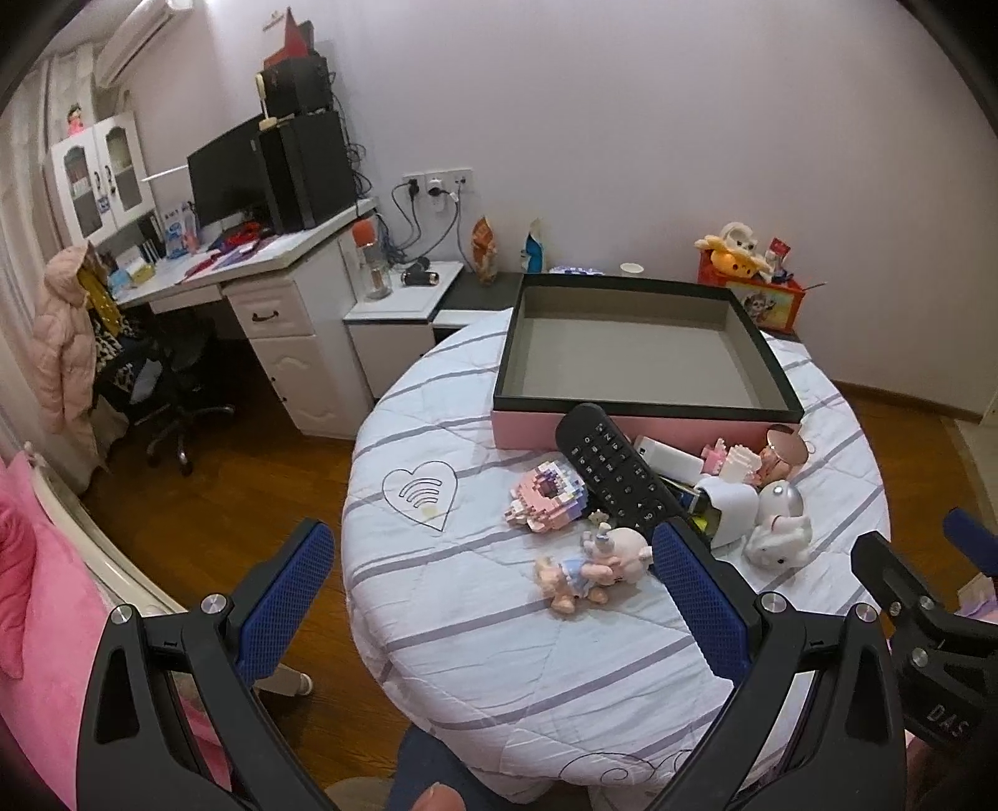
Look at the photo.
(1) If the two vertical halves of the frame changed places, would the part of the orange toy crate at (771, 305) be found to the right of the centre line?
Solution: no
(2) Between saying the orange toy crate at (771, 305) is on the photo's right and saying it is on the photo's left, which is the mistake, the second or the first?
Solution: the second
